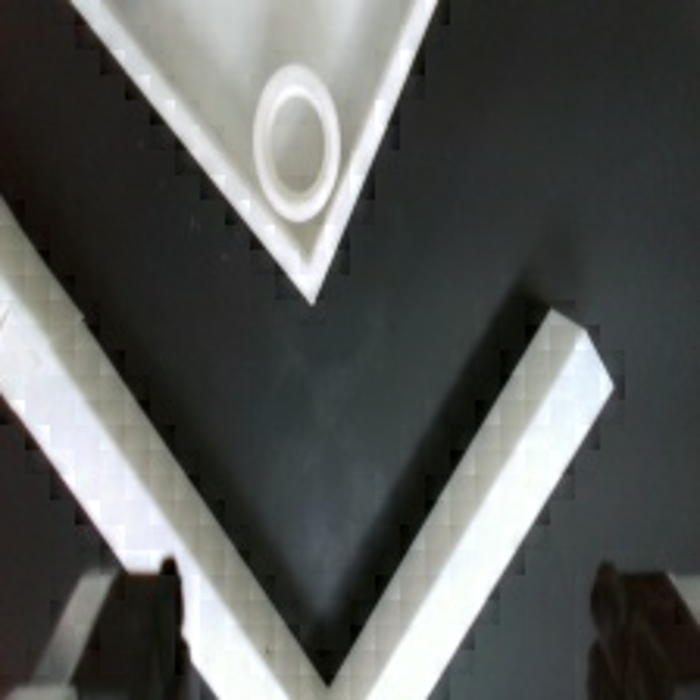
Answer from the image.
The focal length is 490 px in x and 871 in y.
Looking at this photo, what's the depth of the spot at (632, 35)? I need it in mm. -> 222
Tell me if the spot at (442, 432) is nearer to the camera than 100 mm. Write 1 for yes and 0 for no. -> 0
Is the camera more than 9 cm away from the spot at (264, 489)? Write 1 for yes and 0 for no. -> 1
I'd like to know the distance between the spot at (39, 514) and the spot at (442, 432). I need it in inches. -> 7.3
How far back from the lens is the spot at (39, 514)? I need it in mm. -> 221
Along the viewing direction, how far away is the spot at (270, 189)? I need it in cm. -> 18.6
